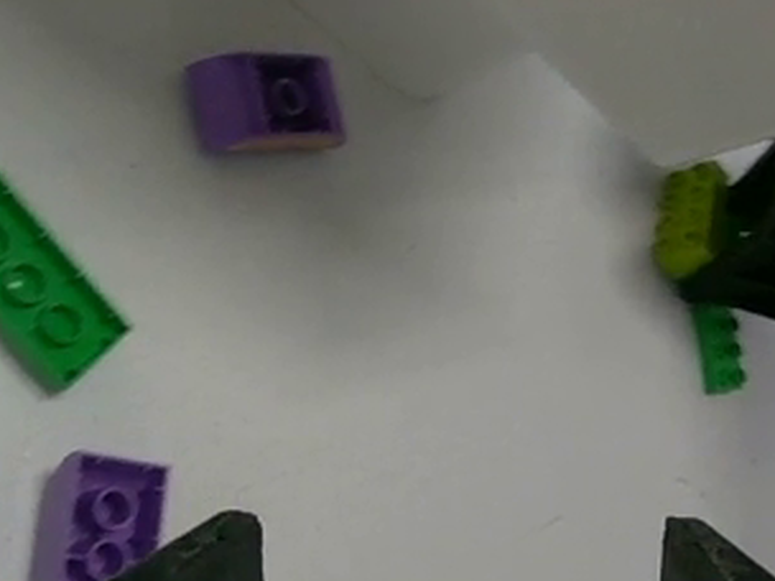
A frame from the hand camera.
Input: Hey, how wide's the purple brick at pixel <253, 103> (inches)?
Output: Approx. 1.4 in
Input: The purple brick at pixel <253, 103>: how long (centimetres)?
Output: Approx. 5.5 cm
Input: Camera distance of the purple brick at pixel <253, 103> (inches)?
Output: Approx. 14.2 in
